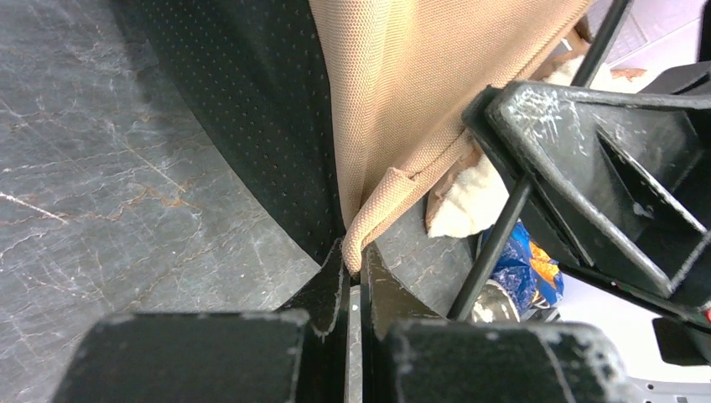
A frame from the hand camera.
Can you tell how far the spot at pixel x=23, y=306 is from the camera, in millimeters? 232 millimeters.
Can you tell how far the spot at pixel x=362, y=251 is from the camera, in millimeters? 124 millimeters.
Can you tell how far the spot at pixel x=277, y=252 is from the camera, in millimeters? 368 millimeters.
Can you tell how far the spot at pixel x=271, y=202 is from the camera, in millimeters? 182 millimeters.
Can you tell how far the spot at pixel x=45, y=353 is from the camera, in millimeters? 231 millimeters.
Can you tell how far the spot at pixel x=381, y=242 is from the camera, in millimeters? 475 millimeters.
